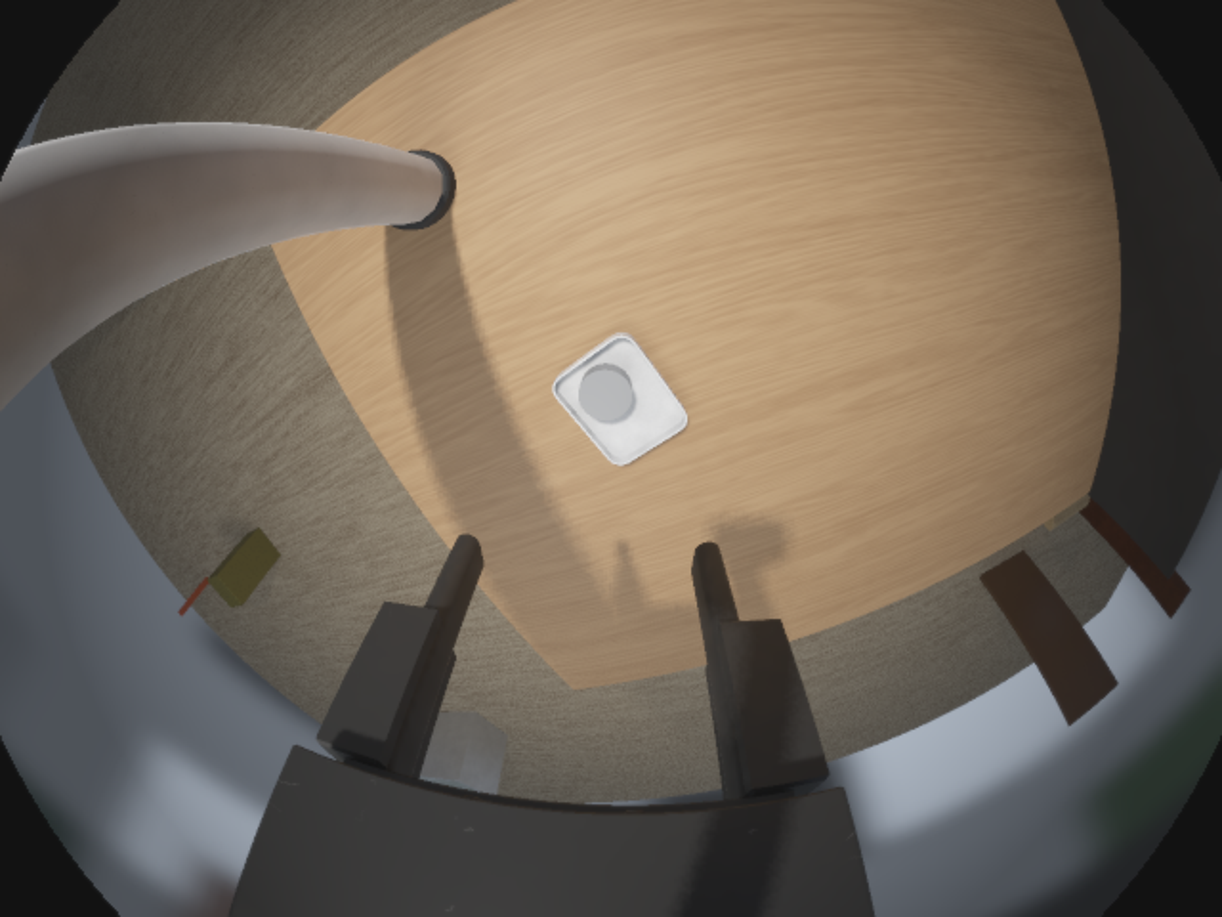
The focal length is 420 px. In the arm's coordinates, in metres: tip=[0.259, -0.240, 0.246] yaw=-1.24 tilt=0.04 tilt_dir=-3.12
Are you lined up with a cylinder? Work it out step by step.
Cylinder: at (606, 392)
Spot straight below the gripper: (611, 351)
Gap right in the picture ~ -0.004 m
Gap up in the picture ~ -0.038 m
Picture right, in the arm's axes = (cos(yaw), sin(yaw)) = (cos(-1.24), sin(-1.24)) = (0.325, -0.946)
Picture up, in the arm's axes = (-sin(yaw), cos(yaw)) = (0.946, 0.325)
Move = gap right * picture right + gap up * picture up = -0.004 * (0.325, -0.946) + (-0.038) * (0.946, 0.325) = (-0.037, -0.009) m
Goal = tip + move = (0.259, -0.240) + (-0.037, -0.009) = (0.222, -0.249) m
Length of the move = sqrt((-0.037)**2 + (-0.009)**2) = 0.038 m
Lined up (within 0.02 m)? 0.038 >= 0.02, so no
